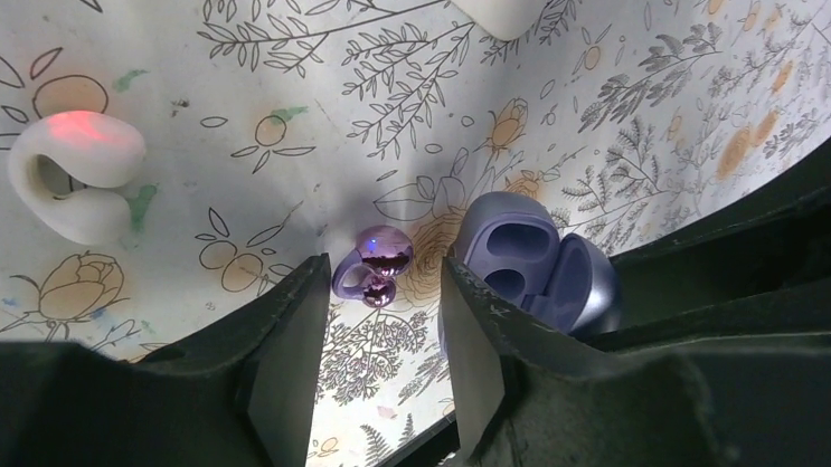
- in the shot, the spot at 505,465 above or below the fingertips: below
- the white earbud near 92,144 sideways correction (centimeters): left 5.3
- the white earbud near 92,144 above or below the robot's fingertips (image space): above
